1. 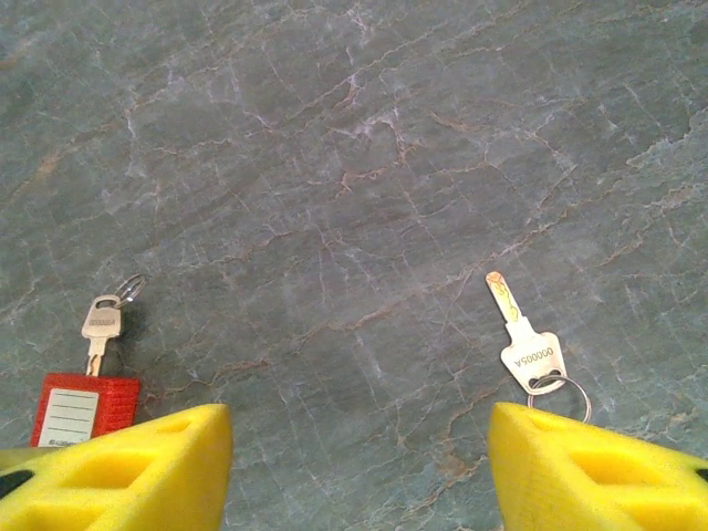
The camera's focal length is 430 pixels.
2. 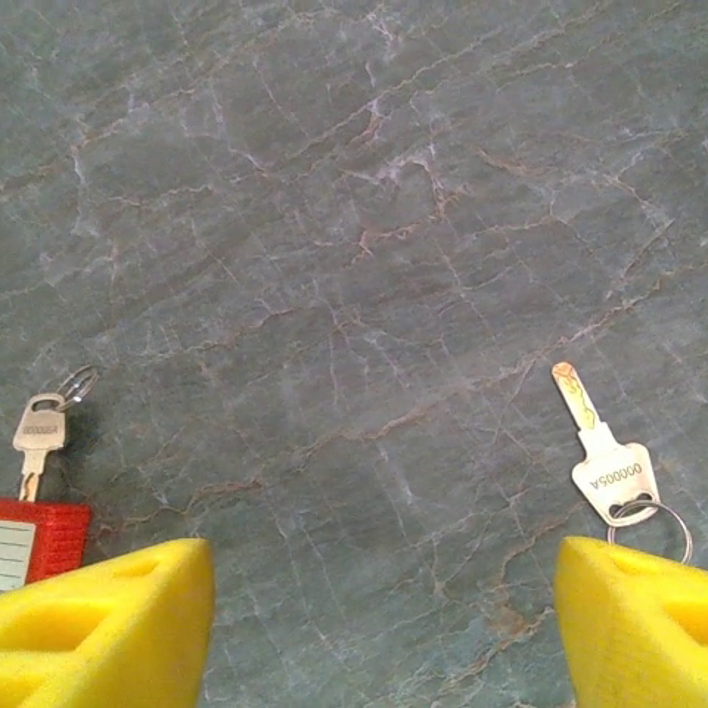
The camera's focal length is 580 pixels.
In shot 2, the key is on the left.
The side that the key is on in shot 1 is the left.
